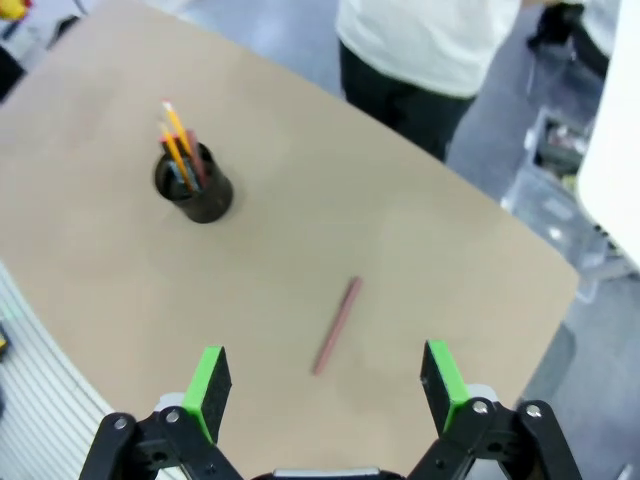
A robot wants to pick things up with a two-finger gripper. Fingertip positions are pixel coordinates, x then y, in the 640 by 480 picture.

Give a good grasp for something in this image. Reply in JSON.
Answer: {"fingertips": [[182, 215], [222, 159]]}

